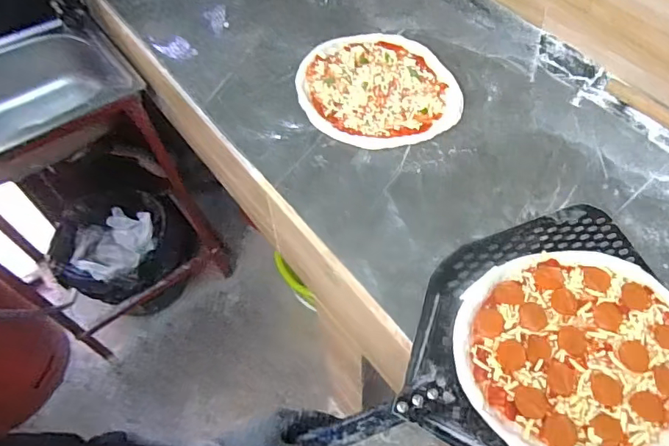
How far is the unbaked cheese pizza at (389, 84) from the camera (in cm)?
95.0
